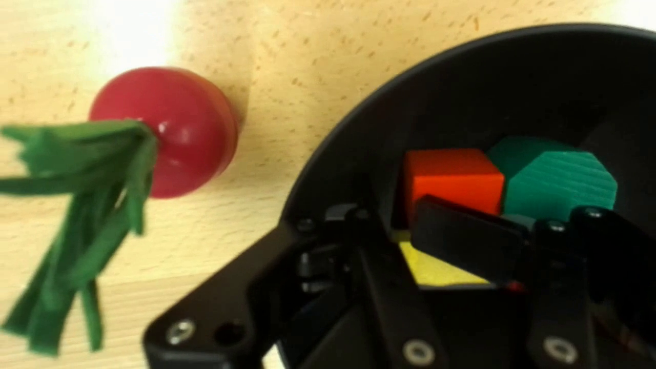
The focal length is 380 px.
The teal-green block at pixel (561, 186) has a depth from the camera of 5 in.
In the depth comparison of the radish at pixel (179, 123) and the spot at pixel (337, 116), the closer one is the radish at pixel (179, 123).
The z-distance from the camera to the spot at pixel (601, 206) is 5 in.
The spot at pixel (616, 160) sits 6 in from the camera.
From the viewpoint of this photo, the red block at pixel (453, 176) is 5 in away.
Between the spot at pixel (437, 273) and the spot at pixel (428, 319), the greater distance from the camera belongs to the spot at pixel (437, 273).
